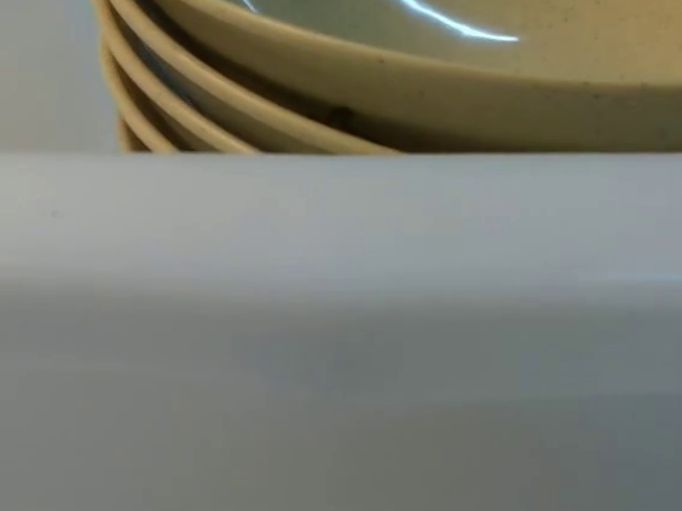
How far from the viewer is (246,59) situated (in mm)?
187

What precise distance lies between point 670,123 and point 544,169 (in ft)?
0.13

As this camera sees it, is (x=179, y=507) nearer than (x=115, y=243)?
No

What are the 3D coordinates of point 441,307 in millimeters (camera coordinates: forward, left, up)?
(121, -11, -6)

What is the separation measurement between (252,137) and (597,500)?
8.6 centimetres

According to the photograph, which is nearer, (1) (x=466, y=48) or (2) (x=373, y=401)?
(2) (x=373, y=401)

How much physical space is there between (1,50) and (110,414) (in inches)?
7.56

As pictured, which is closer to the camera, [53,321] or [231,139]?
[53,321]

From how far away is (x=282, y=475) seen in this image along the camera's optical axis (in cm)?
17.9

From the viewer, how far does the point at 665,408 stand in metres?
0.16

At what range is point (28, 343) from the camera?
0.425ft

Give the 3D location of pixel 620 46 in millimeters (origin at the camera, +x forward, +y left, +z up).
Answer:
(314, -81, 60)

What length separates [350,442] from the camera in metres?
0.17

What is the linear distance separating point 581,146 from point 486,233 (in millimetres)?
50

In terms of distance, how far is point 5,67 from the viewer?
0.33 meters

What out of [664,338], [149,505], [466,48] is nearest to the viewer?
[664,338]

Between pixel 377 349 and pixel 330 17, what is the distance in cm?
19.6

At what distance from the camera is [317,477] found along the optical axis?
179 millimetres

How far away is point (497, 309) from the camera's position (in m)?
0.12

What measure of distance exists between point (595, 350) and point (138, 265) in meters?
0.05

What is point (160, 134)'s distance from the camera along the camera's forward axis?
21.5cm

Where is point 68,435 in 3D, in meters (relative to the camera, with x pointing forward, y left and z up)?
(0.173, 0.043, -0.028)

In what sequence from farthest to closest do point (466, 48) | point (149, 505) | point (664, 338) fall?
1. point (466, 48)
2. point (149, 505)
3. point (664, 338)
